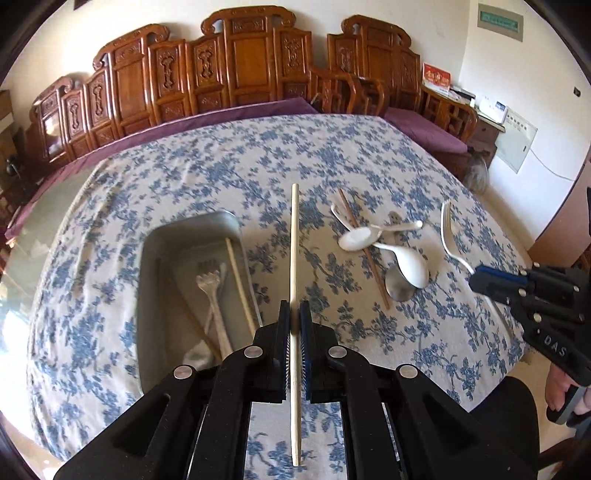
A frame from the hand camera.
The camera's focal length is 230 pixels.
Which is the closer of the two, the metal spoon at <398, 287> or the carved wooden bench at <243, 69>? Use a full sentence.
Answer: The metal spoon at <398, 287> and the carved wooden bench at <243, 69> differ in depth, and the closer of them is the metal spoon.
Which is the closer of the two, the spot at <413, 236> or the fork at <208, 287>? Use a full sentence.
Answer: The spot at <413, 236> and the fork at <208, 287> differ in depth, and the closer of them is the fork at <208, 287>.
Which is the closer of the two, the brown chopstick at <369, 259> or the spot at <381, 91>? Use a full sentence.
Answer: The brown chopstick at <369, 259> and the spot at <381, 91> differ in depth, and the closer of them is the brown chopstick at <369, 259>.
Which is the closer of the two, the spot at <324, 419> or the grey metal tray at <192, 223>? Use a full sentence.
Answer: The spot at <324, 419> and the grey metal tray at <192, 223> differ in depth, and the closer of them is the spot at <324, 419>.
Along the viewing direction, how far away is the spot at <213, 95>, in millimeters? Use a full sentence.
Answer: Relative to the camera, the spot at <213, 95> sits at a depth of 975 mm.
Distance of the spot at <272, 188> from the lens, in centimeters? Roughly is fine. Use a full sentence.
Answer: The range from the camera to the spot at <272, 188> is 38 cm.
